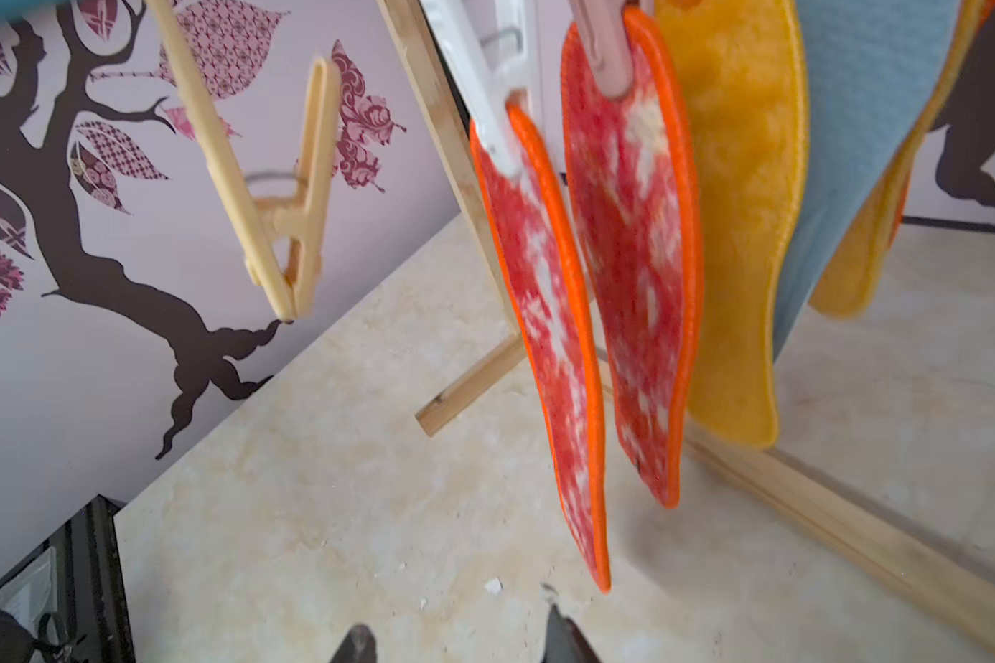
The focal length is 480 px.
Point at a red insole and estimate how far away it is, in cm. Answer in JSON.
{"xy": [631, 168], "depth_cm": 16.3}
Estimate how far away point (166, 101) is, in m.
0.55
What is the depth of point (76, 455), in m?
0.61
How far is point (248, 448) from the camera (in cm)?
57.4
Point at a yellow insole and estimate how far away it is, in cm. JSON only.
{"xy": [731, 34], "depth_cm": 15.7}
